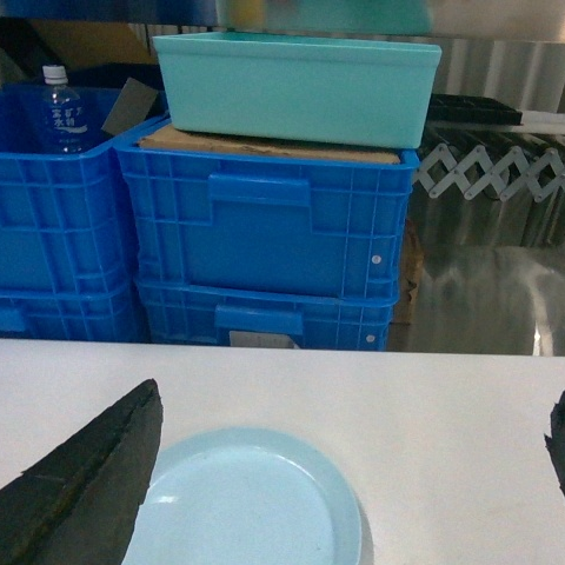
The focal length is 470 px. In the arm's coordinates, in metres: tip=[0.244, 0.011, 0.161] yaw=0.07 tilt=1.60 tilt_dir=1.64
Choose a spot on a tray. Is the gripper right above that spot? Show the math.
Tray: pixel (241, 506)
Spot straight below the gripper: below the image
Gap right in the image ≈ -0.058 m
Gap up in the image ≈ 0.160 m
Image right, in the arm's axes = (cos(yaw), sin(yaw)) = (cos(0.07), sin(0.07)) = (0.998, 0.070)
Image up, in the arm's axes = (-sin(yaw), cos(yaw)) = (-0.070, 0.998)
Move = gap right · image right + gap up · image up = -0.058 · (0.998, 0.070) + 0.160 · (-0.070, 0.998) = (-0.069, 0.156) m
Goal = tip + move = (0.244, 0.011) + (-0.069, 0.156) = (0.175, 0.167) m
Length of the move = √((-0.069)² + 0.156²) = 0.171 m
Lined up (within 0.02 m)? 0.171 ≥ 0.02, so no
